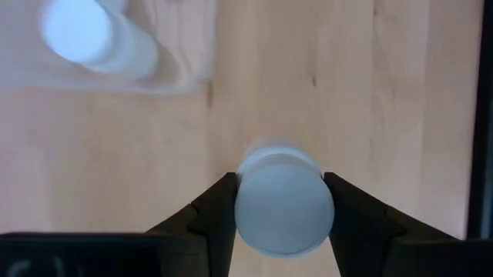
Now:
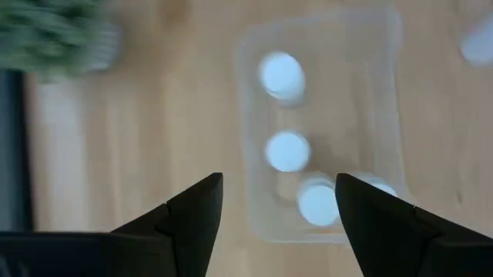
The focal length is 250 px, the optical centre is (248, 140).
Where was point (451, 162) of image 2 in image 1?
[308, 45]
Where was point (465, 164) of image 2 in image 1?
[323, 49]
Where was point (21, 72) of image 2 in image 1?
out of view
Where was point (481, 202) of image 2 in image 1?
[332, 95]
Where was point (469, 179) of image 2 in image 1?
[324, 67]
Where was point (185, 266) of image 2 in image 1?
on the gripper
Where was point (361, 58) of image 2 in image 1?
out of view
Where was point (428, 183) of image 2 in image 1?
[281, 69]
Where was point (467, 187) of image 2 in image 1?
[321, 76]
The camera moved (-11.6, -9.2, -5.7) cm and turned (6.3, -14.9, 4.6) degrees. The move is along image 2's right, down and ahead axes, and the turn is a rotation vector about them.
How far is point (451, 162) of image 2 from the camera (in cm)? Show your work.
Same point in image 1: (308, 45)
Lens distortion: small
Without the rotation = (308, 45) rotated by (-6.3, 14.9, -4.6) degrees = (372, 60)
Disparity in y = 60 − 162 = -102 px
Pixels from centre = 60 − 140 = -80 px
Depth = (focal length × move down − pixels from centre × move ahead) ÷ disparity = (250 × (-9.2) − (-80) × (-5.7)) ÷ (-102) = (-2300 − 456) ÷ (-102) = -2756 ÷ (-102) = 27.0 cm
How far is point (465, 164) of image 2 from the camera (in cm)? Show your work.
Same point in image 1: (323, 49)
Lens distortion: small
Without the rotation = (323, 49) rotated by (-6.3, 14.9, -4.6) degrees = (390, 62)
Disparity in y = 62 − 164 = -102 px
Pixels from centre = 62 − 140 = -78 px
Depth = (focal length × move down − pixels from centre × move ahead) ÷ disparity = (250 × (-9.2) − (-78) × (-5.7)) ÷ (-102) = (-2300 − 444.6) ÷ (-102) = -2744.6 ÷ (-102) = 26.9 cm
